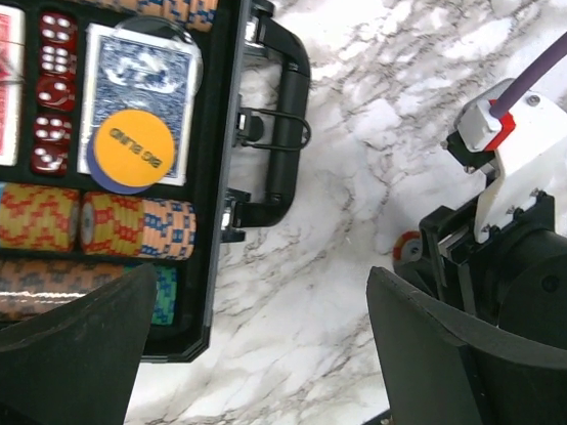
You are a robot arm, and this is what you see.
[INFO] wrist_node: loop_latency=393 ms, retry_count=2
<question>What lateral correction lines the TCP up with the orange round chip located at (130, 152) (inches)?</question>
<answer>3.4 to the left</answer>
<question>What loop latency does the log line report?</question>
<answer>The log line reports a loop latency of 393 ms.</answer>
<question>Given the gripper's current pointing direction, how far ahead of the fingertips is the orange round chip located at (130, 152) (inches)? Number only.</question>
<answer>4.5</answer>
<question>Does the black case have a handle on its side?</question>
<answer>Yes, it does.</answer>
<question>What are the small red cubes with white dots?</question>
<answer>They are dice.</answer>
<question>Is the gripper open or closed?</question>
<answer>The gripper is open.</answer>
